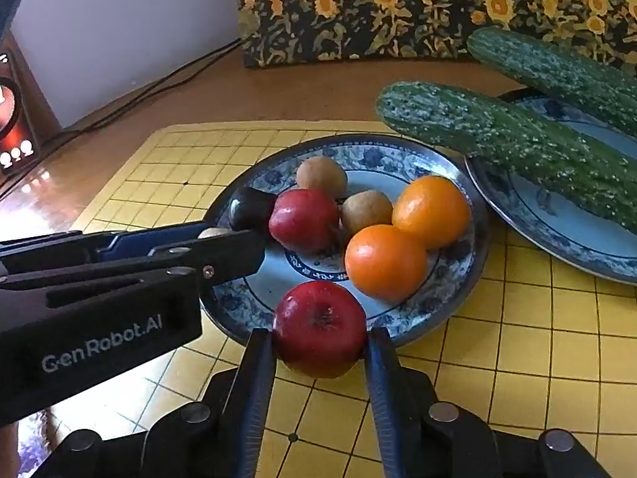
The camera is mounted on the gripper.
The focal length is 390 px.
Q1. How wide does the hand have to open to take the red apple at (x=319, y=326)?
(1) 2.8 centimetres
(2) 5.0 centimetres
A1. (1)

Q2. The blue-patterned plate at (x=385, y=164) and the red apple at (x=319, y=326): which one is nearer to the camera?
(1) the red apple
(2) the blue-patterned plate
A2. (1)

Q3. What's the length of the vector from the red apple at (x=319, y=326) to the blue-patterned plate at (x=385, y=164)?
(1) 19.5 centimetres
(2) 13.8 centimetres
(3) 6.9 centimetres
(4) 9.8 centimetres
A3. (2)

